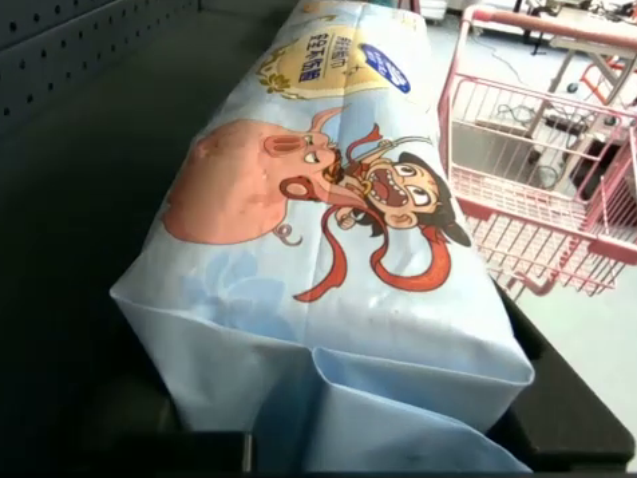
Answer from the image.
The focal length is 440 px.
Can you estimate how far the pack near (323,225) is from point (254,295)? Report lengths in centimeters. No need to be exact. Say it as you would aloud.
Answer:
Two centimetres
Compute the depth of point (299,300) in camera coordinates. Report lengths in centimeters. No need to be exact. Say it as you would aloud.
Answer:
Eight centimetres
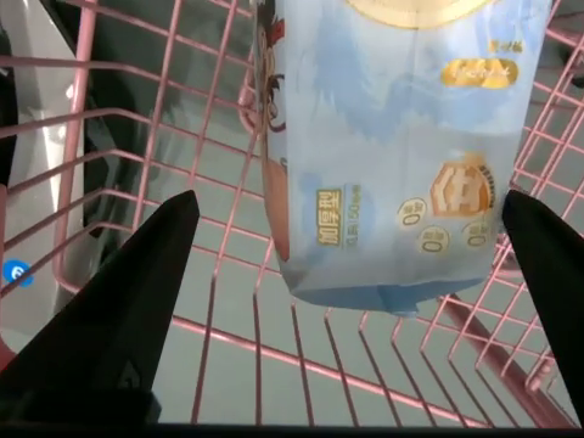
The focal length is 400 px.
Can you estimate how far the light blue printed pack near (398,146) is from point (443,89)? Report lengths in centimeters. No need to be exact. Say it as you would aloud.
Answer:
Two centimetres
Compute the depth of the light blue printed pack near (398,146) in camera coordinates. Report lengths in centimeters. No need to be exact. Say it as you would aloud.
Answer:
Eleven centimetres
